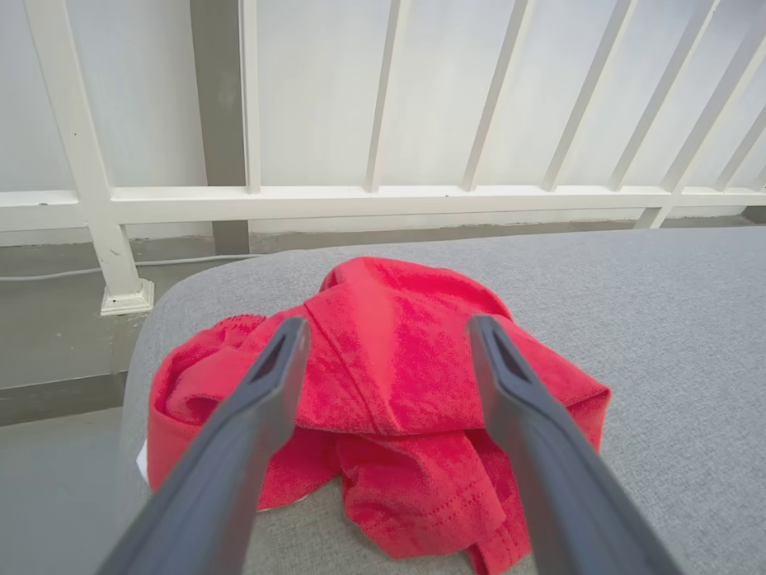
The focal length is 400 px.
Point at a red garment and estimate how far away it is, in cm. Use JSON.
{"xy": [390, 431], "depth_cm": 15.6}
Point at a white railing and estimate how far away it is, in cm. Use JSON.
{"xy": [100, 207], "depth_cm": 53.0}
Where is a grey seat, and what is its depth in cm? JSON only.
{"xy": [697, 314], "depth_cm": 33.3}
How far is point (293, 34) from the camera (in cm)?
68.7
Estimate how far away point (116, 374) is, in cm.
54.0
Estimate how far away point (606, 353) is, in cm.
28.1
